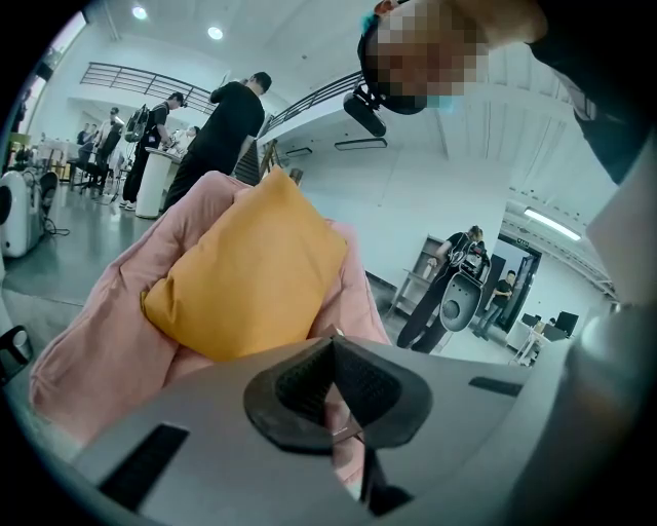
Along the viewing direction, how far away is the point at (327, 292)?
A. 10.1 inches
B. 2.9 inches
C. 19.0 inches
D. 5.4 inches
C
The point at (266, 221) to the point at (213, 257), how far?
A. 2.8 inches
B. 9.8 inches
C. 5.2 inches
C
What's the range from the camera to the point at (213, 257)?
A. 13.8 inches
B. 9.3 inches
B
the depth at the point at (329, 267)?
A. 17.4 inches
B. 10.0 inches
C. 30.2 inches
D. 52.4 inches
A
